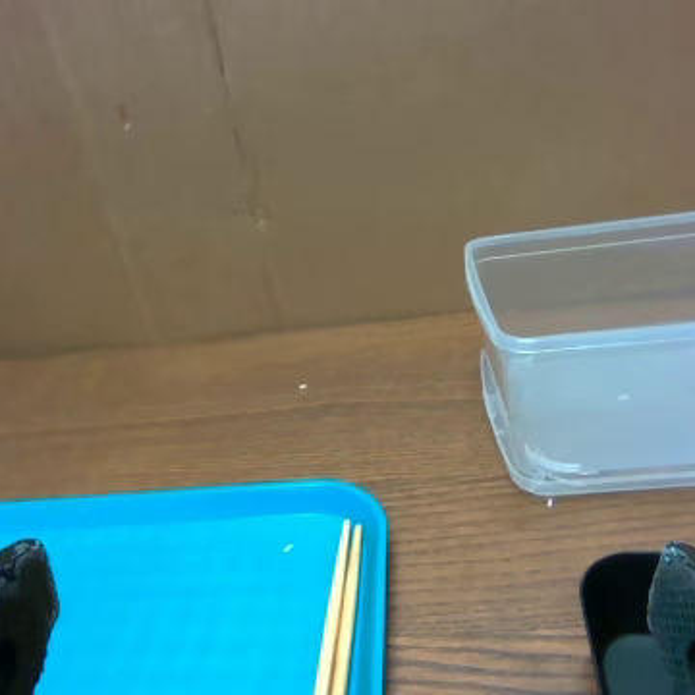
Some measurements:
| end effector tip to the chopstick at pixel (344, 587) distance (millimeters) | 245 |
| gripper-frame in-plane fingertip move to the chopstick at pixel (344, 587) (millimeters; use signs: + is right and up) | -4, -176 |
